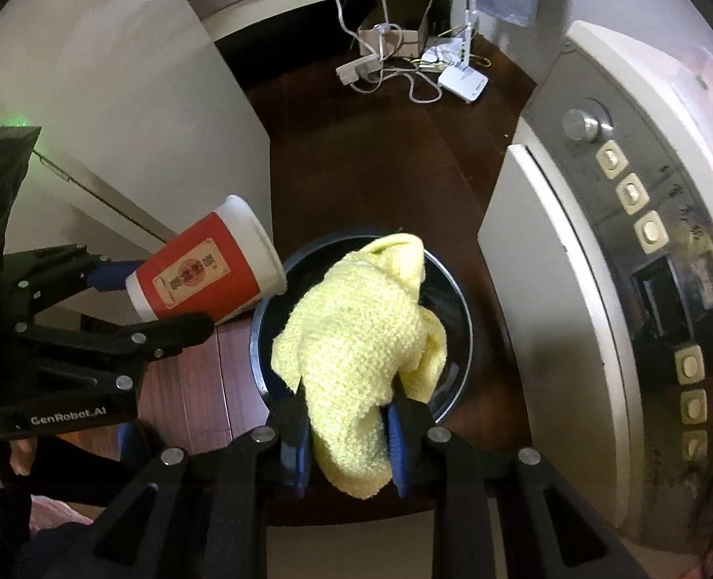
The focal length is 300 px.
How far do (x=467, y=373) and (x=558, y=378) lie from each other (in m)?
0.15

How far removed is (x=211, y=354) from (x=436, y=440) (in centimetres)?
61.8

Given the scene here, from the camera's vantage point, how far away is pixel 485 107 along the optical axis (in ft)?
2.17

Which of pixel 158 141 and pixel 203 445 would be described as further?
pixel 203 445

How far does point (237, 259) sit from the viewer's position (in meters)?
0.14

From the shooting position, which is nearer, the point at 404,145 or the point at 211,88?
the point at 211,88

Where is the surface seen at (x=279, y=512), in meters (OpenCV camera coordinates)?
(-0.149, 0.443, 0.464)

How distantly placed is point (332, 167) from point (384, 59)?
48.1 cm

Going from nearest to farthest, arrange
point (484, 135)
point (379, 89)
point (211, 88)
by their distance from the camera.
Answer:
point (211, 88) → point (484, 135) → point (379, 89)

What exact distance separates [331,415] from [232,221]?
0.362ft

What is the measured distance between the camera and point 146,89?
0.24 metres

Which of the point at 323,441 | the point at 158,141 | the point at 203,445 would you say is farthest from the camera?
the point at 203,445

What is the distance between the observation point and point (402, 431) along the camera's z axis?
0.266ft

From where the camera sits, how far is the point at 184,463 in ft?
0.20

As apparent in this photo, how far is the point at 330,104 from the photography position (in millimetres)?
748

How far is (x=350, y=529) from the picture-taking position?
415 millimetres

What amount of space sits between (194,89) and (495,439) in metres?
0.79

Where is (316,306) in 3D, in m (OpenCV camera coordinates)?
(-0.015, 0.006, 0.113)

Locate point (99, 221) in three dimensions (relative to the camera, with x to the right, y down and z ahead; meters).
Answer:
(-0.246, -0.068, 0.206)

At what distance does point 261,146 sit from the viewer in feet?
2.18

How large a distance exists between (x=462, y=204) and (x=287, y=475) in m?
0.62

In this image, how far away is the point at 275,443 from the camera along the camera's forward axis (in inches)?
2.91

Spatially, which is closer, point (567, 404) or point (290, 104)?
point (567, 404)
